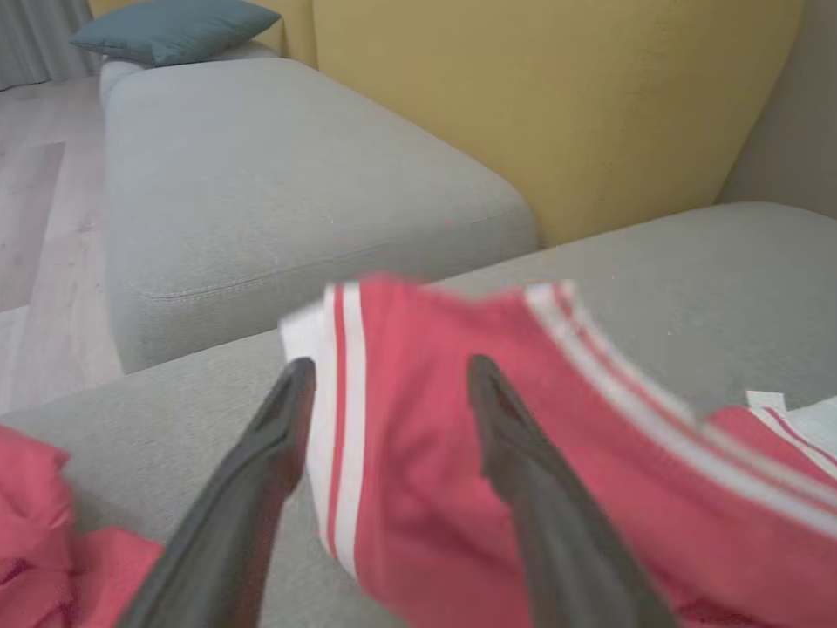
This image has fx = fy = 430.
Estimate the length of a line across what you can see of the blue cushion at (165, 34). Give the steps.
Actual size ~ 58.0 cm
Edges: (71, 34), (259, 34)
Size in pixels = 259 - 71 = 188 px
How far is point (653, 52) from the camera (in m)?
0.46
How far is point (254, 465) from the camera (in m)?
0.07
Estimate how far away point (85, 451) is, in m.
0.24
